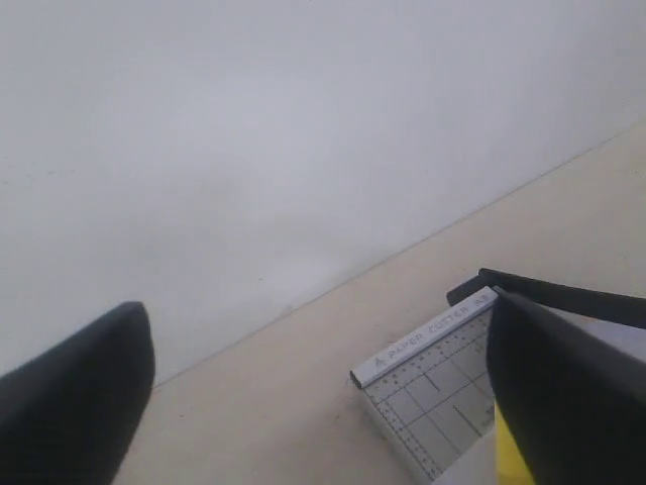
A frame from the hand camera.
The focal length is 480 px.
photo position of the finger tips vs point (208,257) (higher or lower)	lower
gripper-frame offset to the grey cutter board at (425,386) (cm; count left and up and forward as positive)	[-10.0, -21.7, +24.7]
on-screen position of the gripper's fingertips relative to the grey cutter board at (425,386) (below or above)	above
